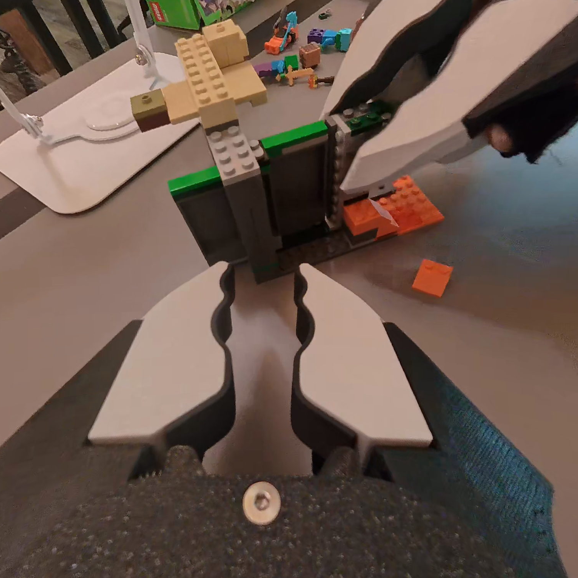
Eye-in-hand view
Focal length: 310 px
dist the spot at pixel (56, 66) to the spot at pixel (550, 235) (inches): 80.0
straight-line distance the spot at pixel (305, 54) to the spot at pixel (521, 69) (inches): 10.1
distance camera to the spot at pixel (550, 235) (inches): 7.9
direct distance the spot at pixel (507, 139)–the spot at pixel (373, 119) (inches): 2.2
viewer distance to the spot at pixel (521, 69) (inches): 4.4
